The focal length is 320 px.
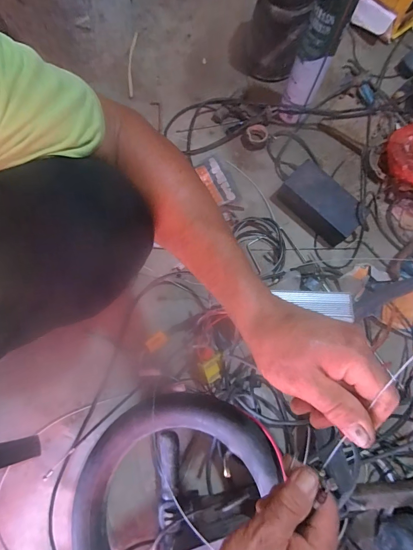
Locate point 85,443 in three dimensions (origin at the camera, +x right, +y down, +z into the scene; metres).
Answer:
(-0.213, 0.300, 0.538)

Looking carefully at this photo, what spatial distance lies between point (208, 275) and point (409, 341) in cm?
51.8

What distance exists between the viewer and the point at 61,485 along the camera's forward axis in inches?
20.63

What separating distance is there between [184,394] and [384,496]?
13.88 inches

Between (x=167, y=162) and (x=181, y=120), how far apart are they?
1.636 ft

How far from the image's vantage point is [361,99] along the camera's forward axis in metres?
0.776

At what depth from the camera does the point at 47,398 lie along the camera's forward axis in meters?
0.566

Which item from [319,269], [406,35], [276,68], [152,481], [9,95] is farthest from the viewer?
[406,35]

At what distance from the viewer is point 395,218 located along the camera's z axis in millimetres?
698

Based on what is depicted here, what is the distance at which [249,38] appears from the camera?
0.717 m

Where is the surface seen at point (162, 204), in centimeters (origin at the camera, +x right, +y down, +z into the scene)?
(-4.2, -6.4, 30.6)

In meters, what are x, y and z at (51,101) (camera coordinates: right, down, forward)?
(-0.104, -0.114, 0.219)

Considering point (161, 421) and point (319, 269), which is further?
point (319, 269)

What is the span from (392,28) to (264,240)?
61.5cm

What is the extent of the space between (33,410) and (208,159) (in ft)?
1.978

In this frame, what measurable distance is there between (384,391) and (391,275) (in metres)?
0.507

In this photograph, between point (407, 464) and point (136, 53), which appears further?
point (136, 53)

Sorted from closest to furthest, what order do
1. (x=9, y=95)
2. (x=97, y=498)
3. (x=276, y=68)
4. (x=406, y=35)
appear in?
(x=9, y=95) → (x=97, y=498) → (x=276, y=68) → (x=406, y=35)

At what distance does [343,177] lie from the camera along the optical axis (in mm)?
729

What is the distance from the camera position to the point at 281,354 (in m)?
0.240

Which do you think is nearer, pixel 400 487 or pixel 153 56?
pixel 400 487

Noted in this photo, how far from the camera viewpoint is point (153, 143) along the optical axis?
12.19 inches

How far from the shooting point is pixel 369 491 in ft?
1.615
